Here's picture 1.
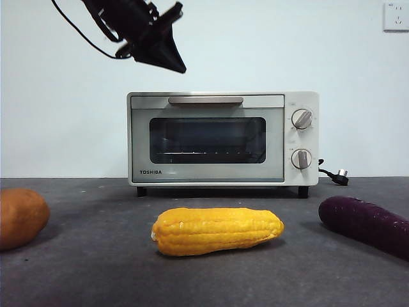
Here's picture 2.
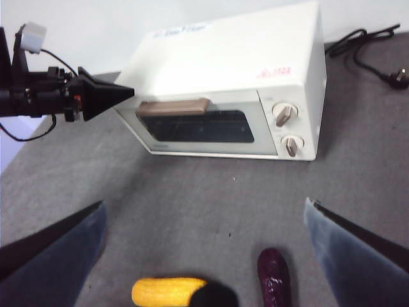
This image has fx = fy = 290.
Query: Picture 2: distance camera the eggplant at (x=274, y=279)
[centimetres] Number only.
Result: 39.8
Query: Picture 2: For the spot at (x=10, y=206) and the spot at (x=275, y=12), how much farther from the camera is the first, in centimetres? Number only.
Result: 26.7
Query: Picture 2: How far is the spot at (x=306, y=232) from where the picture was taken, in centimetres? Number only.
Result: 46.1
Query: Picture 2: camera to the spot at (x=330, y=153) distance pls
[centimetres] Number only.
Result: 53.0
